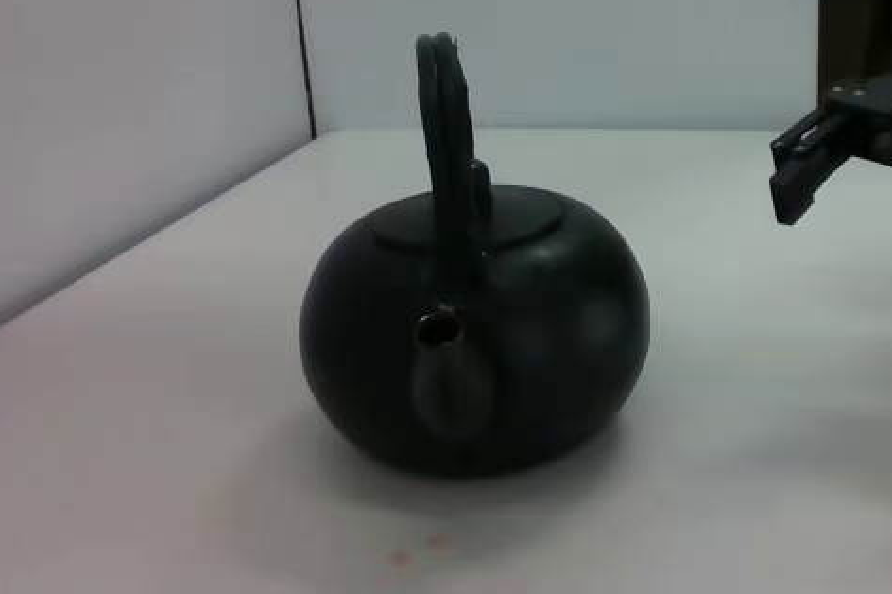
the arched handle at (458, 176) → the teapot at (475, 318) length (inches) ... 2
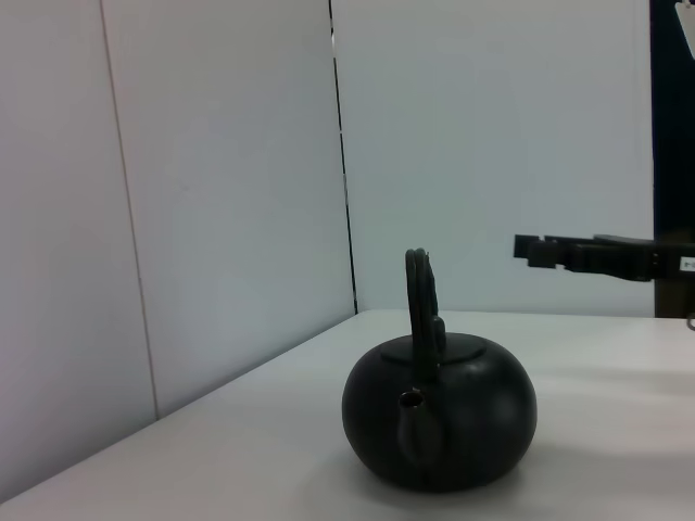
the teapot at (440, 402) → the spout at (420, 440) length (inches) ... 1
